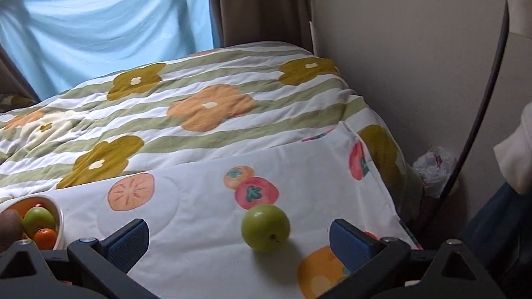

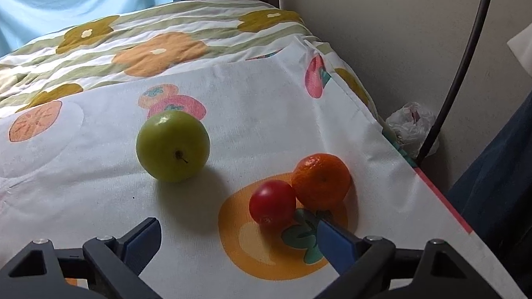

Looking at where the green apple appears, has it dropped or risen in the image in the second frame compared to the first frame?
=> risen
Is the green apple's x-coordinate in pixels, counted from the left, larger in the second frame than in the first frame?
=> no
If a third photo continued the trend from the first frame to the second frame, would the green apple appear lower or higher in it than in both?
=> higher
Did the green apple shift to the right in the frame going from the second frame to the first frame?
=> yes
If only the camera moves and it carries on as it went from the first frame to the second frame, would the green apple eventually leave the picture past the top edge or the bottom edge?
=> the top edge
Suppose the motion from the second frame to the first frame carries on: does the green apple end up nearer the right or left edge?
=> right
